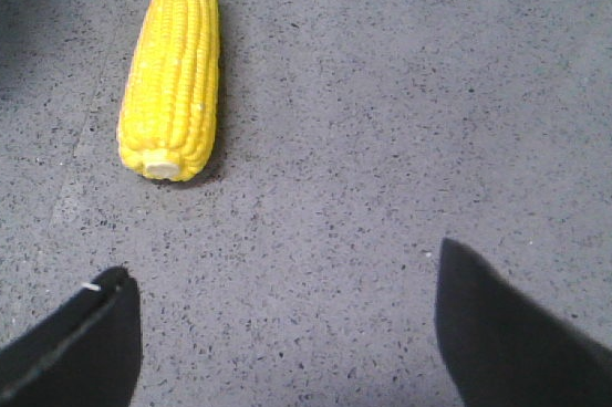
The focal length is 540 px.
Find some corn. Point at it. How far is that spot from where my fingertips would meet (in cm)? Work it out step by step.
Where the fingertips would meet: at (294, 302), depth ≈ 11.7 cm
Corn: at (167, 113), depth ≈ 28.1 cm
Ahead = object depth - fingertip depth = 28.1 - 11.7 = 16.4 cm
Right of the fingertips ≈ -6.1 cm
Down from the fingertips ≈ -5.2 cm
Distance = √(ahead² + right² + down²) = √(16.4² + (-6.1)² + (-5.2)²) = 18.3 cm
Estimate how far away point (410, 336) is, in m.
0.255
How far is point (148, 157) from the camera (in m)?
0.279
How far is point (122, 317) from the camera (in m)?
0.104
